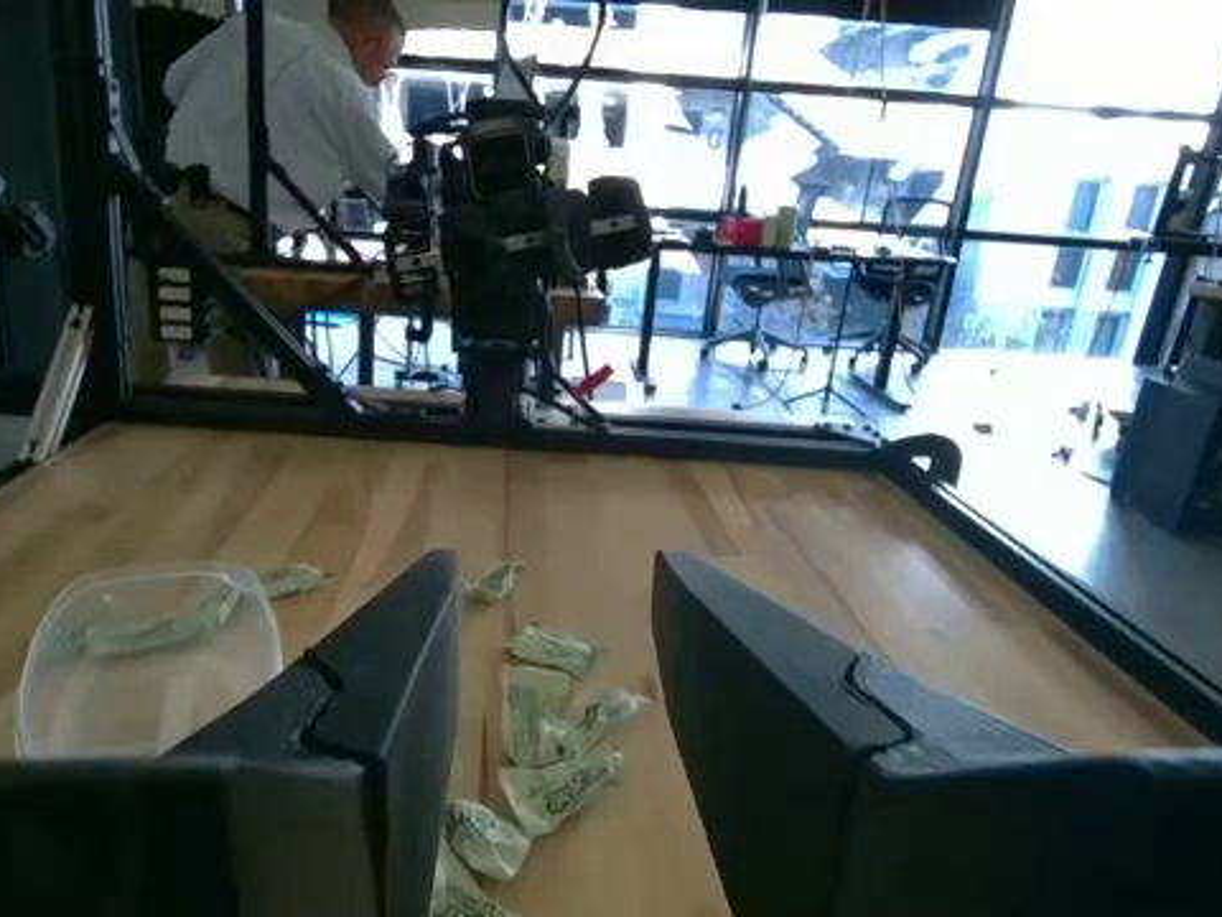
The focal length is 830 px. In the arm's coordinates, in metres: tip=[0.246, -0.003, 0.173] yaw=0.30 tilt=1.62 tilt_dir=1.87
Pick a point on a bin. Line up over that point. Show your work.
Bin: pixel (146, 635)
Spot straight below the gripper: below the picture
Error right in the picture ≈ -0.184 m
Error up in the picture ≈ 0.278 m
Picture right, in the arm's axes = (cos(yaw), sin(yaw)) = (cos(0.30), sin(0.30)) = (0.955, 0.296)
Picture up, in the arm's axes = (-sin(yaw), cos(yaw)) = (-0.296, 0.955)
Move = error right * picture right + error up * picture up = -0.184 * (0.955, 0.296) + 0.278 * (-0.296, 0.955) = (-0.258, 0.211) m
Goal = tip + move = (0.246, -0.003) + (-0.258, 0.211) = (-0.012, 0.208) m
Length of the move = sqrt((-0.258)^2 + 0.211^2) = 0.333 m
Lined up already (within 0.02 m)? 0.333 >= 0.02, so no
